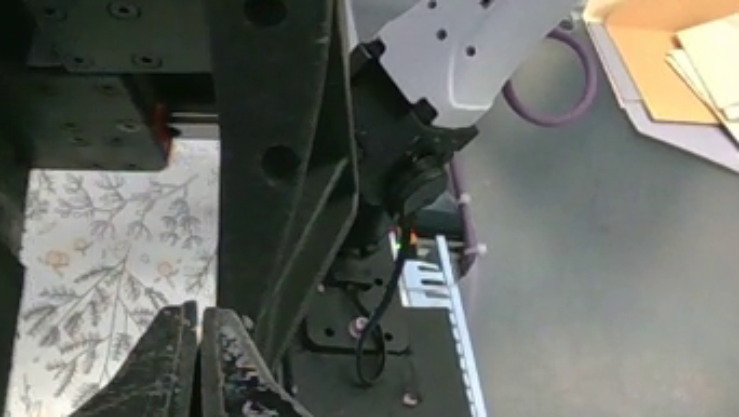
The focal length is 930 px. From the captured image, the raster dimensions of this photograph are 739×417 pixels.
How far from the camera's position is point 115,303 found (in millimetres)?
547

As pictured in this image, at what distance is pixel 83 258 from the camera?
55.6 centimetres

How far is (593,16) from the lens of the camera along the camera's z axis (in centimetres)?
90.7

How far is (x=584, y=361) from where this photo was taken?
66.9 cm

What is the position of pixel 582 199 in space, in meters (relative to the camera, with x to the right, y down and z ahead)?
(0.161, -0.007, 0.761)

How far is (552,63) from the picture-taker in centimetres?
84.9

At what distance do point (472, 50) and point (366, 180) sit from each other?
0.305 ft

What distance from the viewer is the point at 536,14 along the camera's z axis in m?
0.493

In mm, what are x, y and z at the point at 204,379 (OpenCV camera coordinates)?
(-20, 21, 111)

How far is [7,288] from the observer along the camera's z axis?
0.703 feet

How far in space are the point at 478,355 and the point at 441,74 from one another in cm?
21.4

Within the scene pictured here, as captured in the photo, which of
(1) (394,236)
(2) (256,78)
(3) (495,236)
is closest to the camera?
(2) (256,78)

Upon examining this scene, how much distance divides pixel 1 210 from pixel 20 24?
0.153 feet

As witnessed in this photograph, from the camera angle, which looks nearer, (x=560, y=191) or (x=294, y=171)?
(x=294, y=171)

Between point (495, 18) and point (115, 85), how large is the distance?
0.326 meters

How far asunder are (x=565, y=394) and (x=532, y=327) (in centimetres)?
5.0

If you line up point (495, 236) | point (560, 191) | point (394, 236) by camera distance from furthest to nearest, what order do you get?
point (560, 191) > point (495, 236) > point (394, 236)

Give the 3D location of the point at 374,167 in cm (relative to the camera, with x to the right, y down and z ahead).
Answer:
(0.1, -2.3, 53.2)

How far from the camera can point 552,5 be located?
492mm

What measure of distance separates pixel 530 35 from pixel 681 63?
447 millimetres

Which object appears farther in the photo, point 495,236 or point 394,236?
point 495,236

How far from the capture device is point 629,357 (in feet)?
2.256
